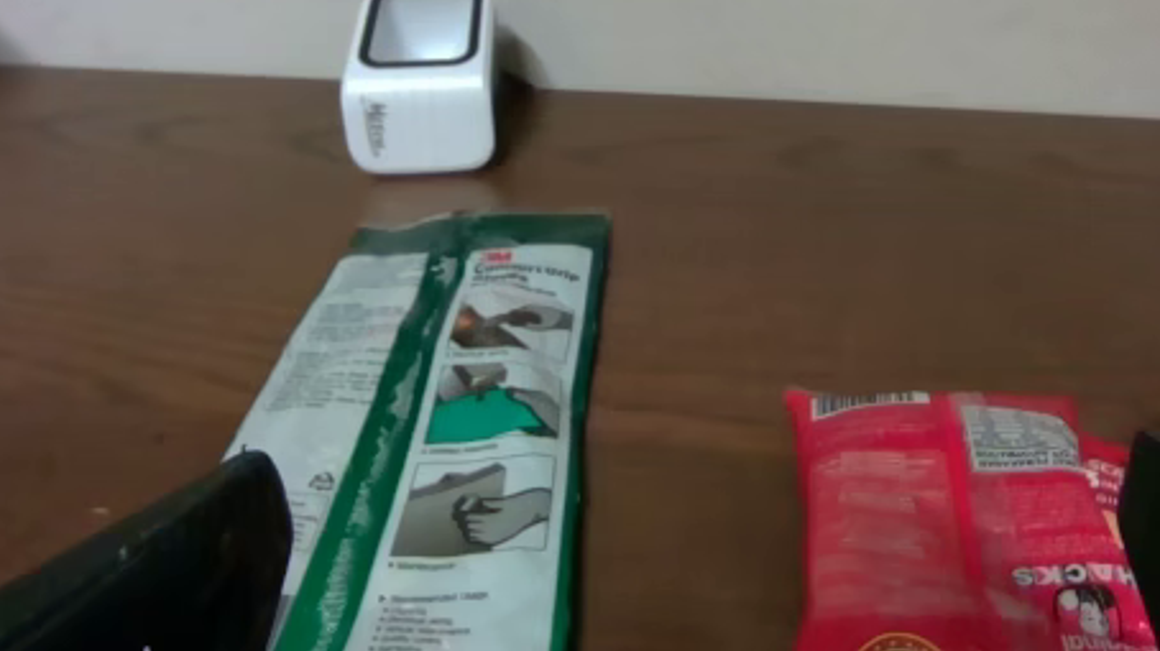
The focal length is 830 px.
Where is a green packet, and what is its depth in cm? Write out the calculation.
Position in the image: (420, 409)
Endpoints: (243, 426), (579, 459)
Size in pixels = √((579 - 243)² + (459 - 426)²) = 338 px
True size ≈ 12.9 cm
Depth = focal length × true size / size in pixels = 830 × 12.9 / 338 = 31.7 cm
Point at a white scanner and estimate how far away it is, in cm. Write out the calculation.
Position in the image: (420, 72)
Endpoints: (343, 79), (494, 79)
Size in pixels = 494 - 343 = 151 px
True size ≈ 8.6 cm
Depth = focal length × true size / size in pixels = 830 × 8.6 / 151 = 47.3 cm
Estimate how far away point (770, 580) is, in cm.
27.3
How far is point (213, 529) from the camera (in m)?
0.080
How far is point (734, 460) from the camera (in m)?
0.318
